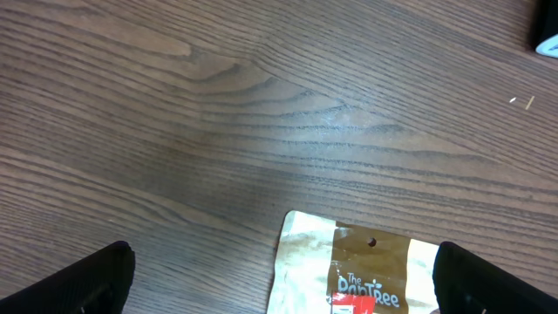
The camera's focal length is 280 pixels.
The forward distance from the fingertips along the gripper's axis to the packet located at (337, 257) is 11 cm.
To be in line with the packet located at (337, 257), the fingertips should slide 5 cm to the right.
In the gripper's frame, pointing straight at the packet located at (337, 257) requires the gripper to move down.
